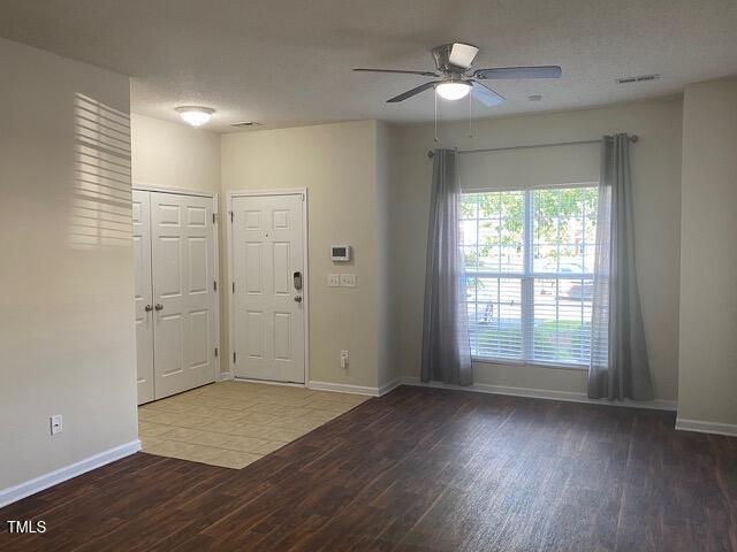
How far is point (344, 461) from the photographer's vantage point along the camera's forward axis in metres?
4.18

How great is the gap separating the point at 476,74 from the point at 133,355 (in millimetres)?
2981

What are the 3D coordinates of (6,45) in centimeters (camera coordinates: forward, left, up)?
(350, 203, 130)

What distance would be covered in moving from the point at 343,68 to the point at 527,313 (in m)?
2.94

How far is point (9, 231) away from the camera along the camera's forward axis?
3.52 meters

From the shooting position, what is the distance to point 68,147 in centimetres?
388

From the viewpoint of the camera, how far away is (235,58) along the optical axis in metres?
3.90

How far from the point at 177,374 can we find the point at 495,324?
10.2ft

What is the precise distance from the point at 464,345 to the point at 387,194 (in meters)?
1.65

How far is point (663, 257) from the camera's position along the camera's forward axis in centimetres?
530

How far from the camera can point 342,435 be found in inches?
187

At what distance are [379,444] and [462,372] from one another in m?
1.73

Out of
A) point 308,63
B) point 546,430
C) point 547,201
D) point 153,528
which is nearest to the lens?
point 153,528

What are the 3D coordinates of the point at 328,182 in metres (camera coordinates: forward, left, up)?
(6.09, 0.39, 0.92)

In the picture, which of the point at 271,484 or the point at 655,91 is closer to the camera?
the point at 271,484

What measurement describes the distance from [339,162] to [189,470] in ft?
10.6

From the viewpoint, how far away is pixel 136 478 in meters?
3.90

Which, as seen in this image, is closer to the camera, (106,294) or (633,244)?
(106,294)

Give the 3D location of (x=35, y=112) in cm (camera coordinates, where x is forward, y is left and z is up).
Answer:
(367, 196, 97)

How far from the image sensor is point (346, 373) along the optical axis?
6121 millimetres

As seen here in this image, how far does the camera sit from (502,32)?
11.4ft

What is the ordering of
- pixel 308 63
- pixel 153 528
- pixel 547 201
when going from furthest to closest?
pixel 547 201 > pixel 308 63 > pixel 153 528
